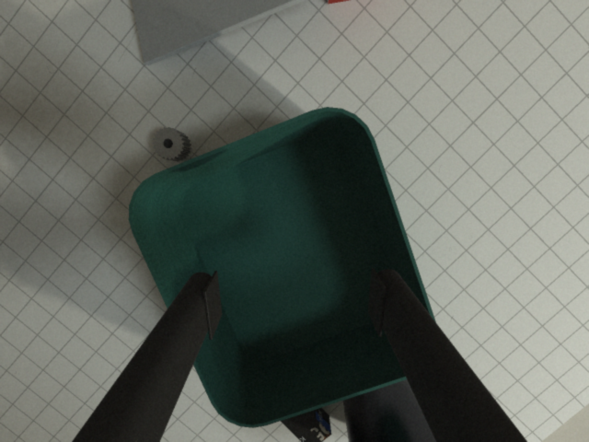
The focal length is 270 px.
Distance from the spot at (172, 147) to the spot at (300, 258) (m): 0.130
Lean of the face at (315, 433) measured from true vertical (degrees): 90
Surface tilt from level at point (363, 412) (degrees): 88
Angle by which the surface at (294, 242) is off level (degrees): 0
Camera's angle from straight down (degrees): 8
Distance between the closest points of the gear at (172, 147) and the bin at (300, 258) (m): 0.018
